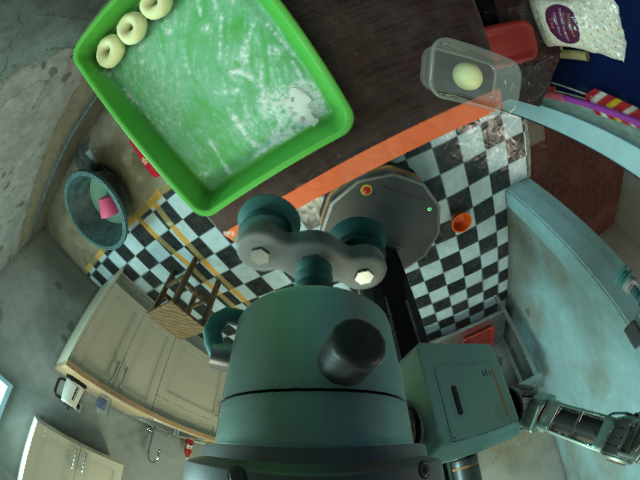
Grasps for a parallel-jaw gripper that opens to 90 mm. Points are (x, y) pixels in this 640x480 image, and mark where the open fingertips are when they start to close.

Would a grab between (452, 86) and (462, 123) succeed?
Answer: No

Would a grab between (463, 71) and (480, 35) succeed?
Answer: No

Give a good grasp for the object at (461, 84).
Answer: [[462, 56], [462, 95]]

